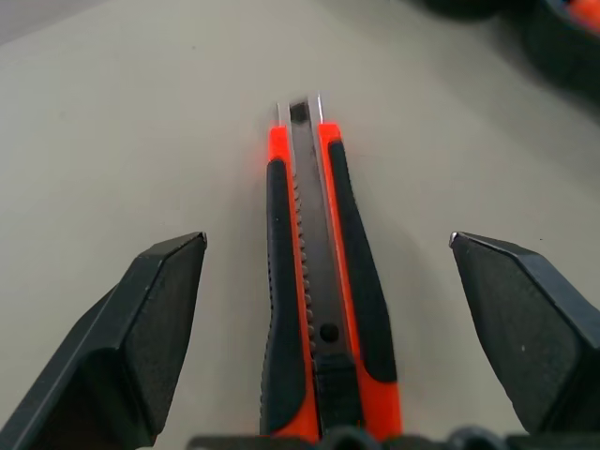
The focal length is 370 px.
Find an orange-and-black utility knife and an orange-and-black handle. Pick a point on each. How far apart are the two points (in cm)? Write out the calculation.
Orange-and-black utility knife: at (330, 377), depth: about 9.3 cm
Orange-and-black handle: at (367, 319), depth: about 9.8 cm
Gap across the image: about 1.7 cm
Depth gap = 9.8 - 9.3 = 0.5 cm
Distance = sqrt(gap across the image^2 + depth gap^2) = sqrt(1.7^2 + 0.5^2) = 1.8 cm
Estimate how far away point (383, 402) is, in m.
0.089
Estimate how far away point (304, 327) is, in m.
0.099
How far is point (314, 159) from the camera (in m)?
0.140
